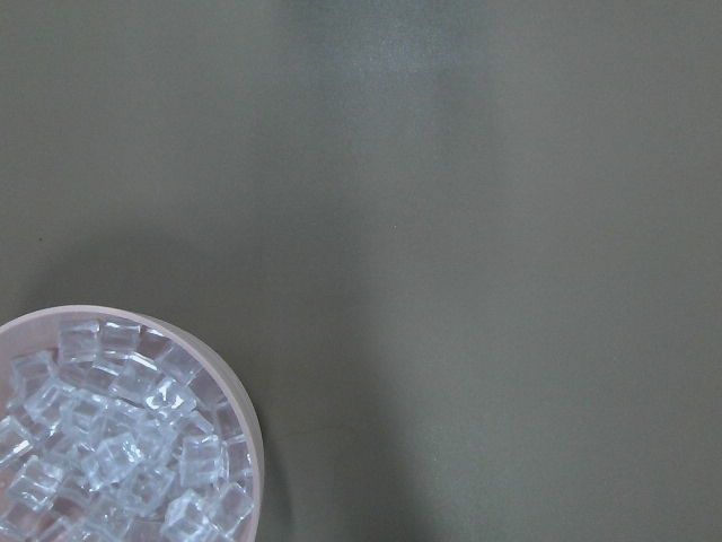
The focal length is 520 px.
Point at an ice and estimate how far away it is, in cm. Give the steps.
Location: (34, 488)
Opposite edges: (26, 503), (46, 462)
Span in the image = √((46 − 26)² + (503 − 462)²) = 46 px
Physical span ≈ 3.0 cm
Distance from the camera = focal length × physical span / span in the image = 520 × 3.0 / 46 = 33.9 cm
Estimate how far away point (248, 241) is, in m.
0.378
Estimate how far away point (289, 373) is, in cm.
37.7
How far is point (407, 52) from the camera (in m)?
0.369
